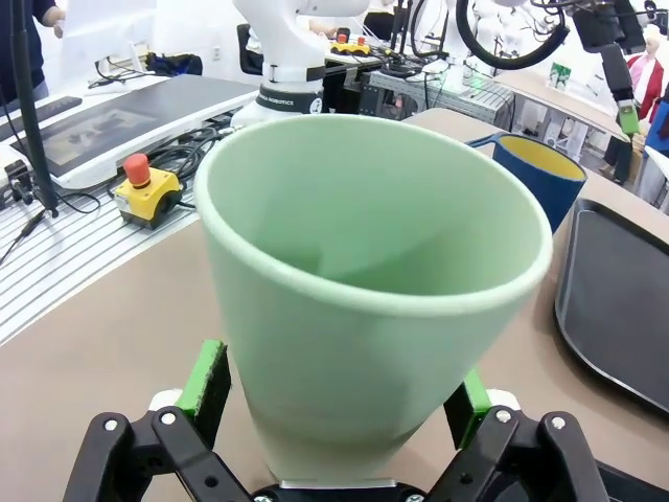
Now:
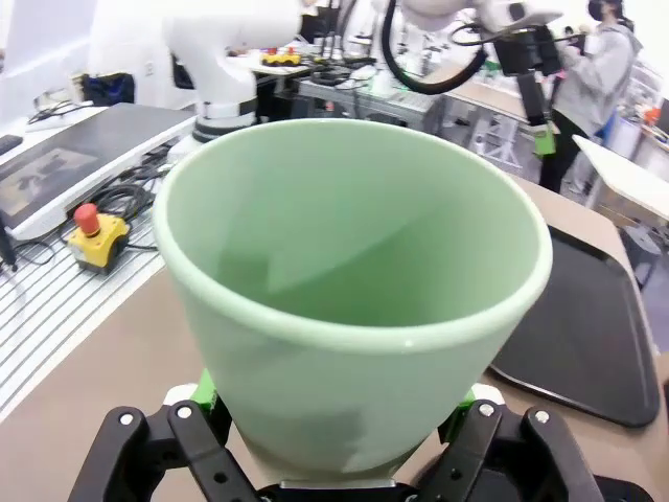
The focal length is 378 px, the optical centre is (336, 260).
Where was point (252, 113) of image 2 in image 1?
[321, 83]
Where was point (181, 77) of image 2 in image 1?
[248, 62]
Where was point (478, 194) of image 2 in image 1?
moved
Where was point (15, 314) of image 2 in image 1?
[48, 259]
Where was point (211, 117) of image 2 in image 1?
[277, 81]
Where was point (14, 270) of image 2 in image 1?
[54, 216]
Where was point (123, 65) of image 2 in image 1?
[191, 49]
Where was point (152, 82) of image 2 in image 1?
[218, 66]
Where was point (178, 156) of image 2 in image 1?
[239, 121]
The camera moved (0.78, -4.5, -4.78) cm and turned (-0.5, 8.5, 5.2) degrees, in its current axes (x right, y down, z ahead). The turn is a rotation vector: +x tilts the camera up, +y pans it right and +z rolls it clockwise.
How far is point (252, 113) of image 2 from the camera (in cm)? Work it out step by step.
Same point in image 1: (321, 83)
Lens distortion: too large to triangulate
Depth by eye ≈ 66.8 cm
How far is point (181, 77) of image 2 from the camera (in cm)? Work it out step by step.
Same point in image 1: (248, 62)
Lens distortion: too large to triangulate
Depth by eye ≈ 211.7 cm
